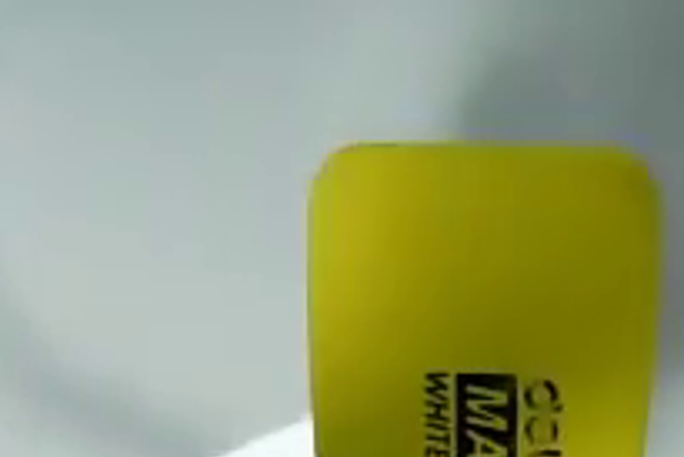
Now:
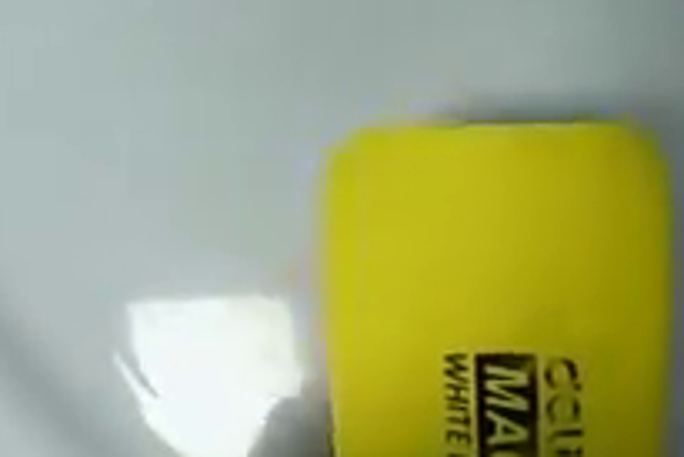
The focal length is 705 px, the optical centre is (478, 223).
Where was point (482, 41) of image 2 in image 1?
out of view
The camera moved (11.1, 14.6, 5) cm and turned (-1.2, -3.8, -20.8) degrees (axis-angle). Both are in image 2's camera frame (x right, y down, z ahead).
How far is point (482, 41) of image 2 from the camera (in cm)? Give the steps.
In image 1: out of view, so can't triangulate
Estimated depth ≈ 12.4 cm
